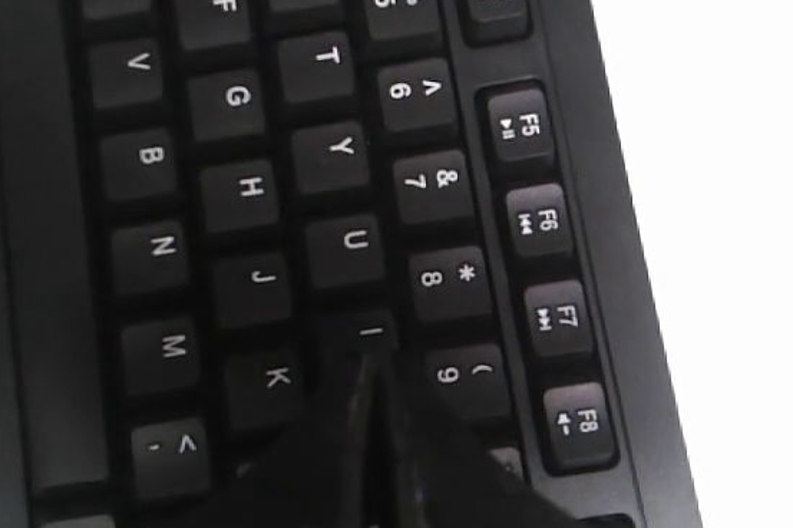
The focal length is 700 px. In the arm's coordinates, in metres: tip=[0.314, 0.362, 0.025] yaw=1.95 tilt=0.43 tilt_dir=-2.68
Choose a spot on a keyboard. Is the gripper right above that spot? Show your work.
Keyboard: pixel (290, 148)
Going straight down, the gripper lands at: (376, 427)
Offset right in the picture ≈ -0.018 m
Offset up in the picture ≈ 0.054 m
Picture right, in the arm's axes = (cos(yaw), sin(yaw)) = (cos(1.95), sin(1.95)) = (-0.370, 0.929)
Picture up, in the arm's axes = (-sin(yaw), cos(yaw)) = (-0.929, -0.370)
Move = offset right * picture right + offset up * picture up = -0.018 * (-0.370, 0.929) + 0.054 * (-0.929, -0.370) = (-0.044, -0.037) m
New position = tip + move = (0.314, 0.362) + (-0.044, -0.037) = (0.270, 0.325) m
Distance to move = sqrt((-0.044)^2 + (-0.037)^2) = 0.057 m
Lined up (within 0.02 m)? 0.057 >= 0.02, so no
